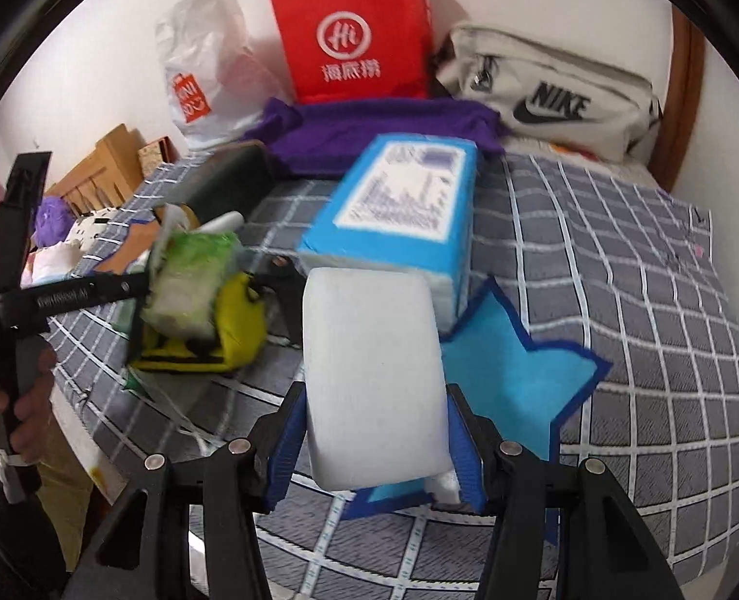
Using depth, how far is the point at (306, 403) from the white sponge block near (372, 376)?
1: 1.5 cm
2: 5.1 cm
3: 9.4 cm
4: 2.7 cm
4
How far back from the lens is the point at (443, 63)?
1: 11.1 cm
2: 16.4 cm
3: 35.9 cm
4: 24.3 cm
3
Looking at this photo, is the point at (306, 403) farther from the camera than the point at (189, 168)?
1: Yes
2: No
2
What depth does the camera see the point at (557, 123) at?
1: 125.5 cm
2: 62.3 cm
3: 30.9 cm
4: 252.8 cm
3
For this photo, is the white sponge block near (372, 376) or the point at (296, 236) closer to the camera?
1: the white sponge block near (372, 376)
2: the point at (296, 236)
1
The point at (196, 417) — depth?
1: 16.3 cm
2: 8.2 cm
1
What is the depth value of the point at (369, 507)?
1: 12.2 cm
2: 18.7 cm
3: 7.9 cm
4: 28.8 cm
1
